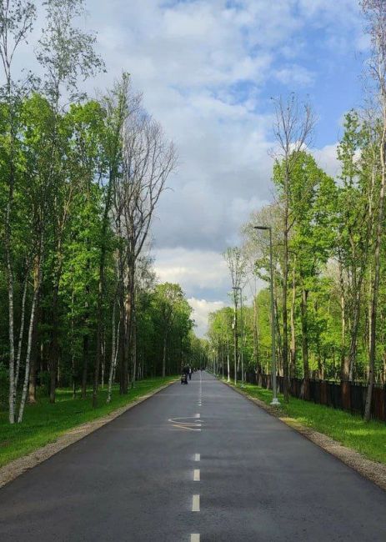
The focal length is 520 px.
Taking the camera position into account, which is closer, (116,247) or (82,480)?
(82,480)

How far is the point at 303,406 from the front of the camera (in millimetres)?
26766

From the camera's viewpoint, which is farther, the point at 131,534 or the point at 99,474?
the point at 99,474

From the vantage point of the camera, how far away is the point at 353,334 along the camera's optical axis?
2891 cm

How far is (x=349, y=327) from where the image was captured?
41.3 metres

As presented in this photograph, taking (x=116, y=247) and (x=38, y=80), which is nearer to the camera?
(x=38, y=80)

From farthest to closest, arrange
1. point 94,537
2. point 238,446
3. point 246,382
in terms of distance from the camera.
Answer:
point 246,382 → point 238,446 → point 94,537

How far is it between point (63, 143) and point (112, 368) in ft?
45.1

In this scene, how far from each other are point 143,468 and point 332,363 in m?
62.5

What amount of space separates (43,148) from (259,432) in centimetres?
1485

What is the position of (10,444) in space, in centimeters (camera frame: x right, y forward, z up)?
(-495, 1402, -472)

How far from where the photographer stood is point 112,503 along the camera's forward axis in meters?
7.25

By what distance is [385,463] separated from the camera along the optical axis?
10.7 m

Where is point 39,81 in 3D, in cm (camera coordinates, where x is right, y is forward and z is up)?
(-631, 2123, 780)

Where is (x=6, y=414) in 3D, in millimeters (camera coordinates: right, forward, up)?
(-9112, 25203, -7017)

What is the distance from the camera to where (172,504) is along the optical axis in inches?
280

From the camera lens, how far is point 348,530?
20.0 feet

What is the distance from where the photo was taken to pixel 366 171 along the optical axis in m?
29.7

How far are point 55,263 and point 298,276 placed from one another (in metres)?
16.6

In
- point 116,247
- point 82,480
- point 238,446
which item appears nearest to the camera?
point 82,480

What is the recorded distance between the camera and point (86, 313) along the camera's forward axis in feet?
109

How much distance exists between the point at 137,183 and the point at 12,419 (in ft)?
60.3

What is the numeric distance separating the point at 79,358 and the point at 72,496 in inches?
1231
